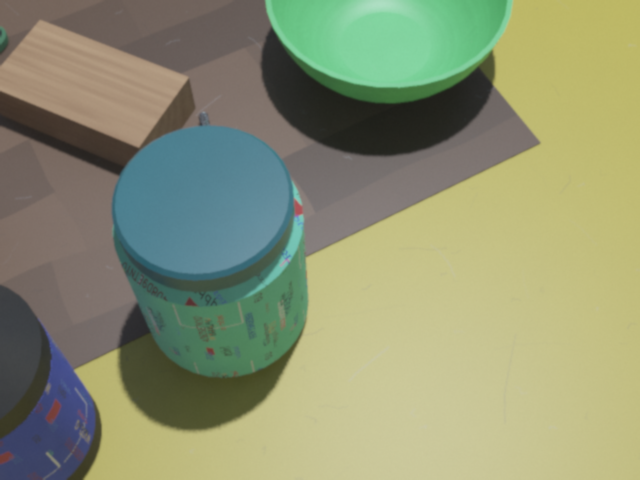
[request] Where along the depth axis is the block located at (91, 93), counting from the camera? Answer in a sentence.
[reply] Seen from the camera, the block located at (91, 93) lies at a depth of 0.518 m.
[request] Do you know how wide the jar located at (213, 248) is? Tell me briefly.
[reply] Edge to edge, the jar located at (213, 248) spans 0.082 m.
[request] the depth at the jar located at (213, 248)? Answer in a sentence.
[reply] Relative to the camera, the jar located at (213, 248) sits at a depth of 0.375 m.
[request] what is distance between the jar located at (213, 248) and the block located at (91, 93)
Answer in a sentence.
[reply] The segment joining the jar located at (213, 248) and the block located at (91, 93) has a length of 0.189 m.
